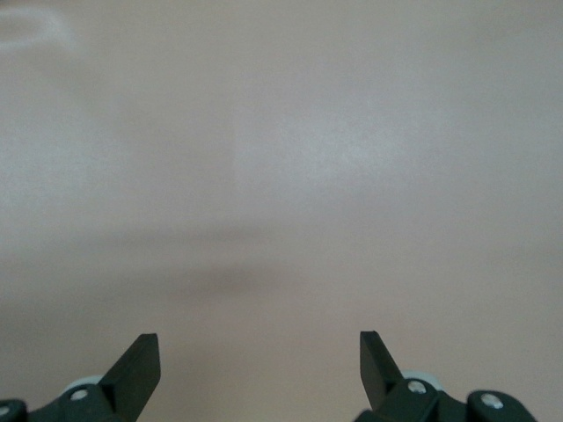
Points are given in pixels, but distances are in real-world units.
How far apart, point to point, are the spot at column 212, row 221 and the spot at column 62, row 219?
approx 0.283 metres
So how far away from us is the spot at column 182, row 112 in this picture?
Approximately 0.613 metres.
Identify whichever of the spot at column 112, row 401 and the spot at column 113, row 98 lies farther from the camera.
The spot at column 113, row 98 is the farther one.
If you measured straight from the spot at column 112, row 401 to the spot at column 164, row 362 with a ruler, what would you get?
That's roughly 0.608 metres.
Depth of the spot at column 164, row 362 from the viewer?
About 0.652 metres from the camera.
Does the gap between the lens and the spot at column 212, row 221 exceed 1.4 metres?
No
What depth would a depth sensor at the camera report for the spot at column 62, row 219?
About 0.631 metres from the camera.
